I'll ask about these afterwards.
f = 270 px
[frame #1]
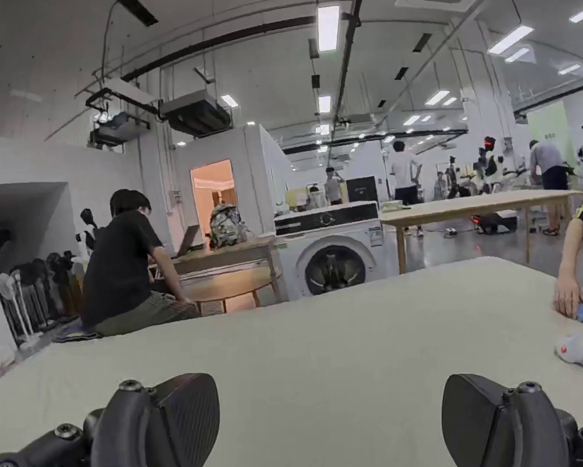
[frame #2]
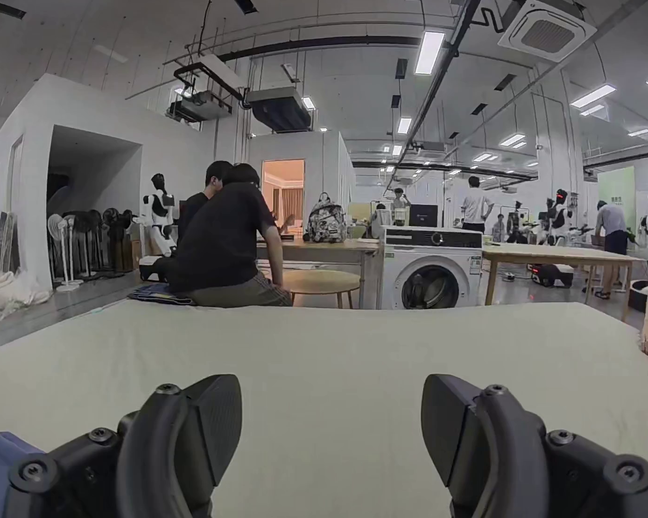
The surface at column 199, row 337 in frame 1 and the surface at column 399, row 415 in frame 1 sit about 2.2ft from each other.
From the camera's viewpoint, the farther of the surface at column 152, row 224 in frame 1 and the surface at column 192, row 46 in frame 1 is the surface at column 152, row 224 in frame 1.
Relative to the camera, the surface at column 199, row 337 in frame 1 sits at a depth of 2.7ft.
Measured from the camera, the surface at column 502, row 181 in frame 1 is 10.5ft away.
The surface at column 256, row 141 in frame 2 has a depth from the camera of 21.2ft.
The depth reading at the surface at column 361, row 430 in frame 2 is 1.2ft.
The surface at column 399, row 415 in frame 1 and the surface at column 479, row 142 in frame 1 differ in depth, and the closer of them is the surface at column 399, row 415 in frame 1.
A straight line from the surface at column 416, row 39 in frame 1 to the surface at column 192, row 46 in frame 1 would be 20.0ft long.
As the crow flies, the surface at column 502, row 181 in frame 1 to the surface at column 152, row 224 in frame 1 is 23.4ft.
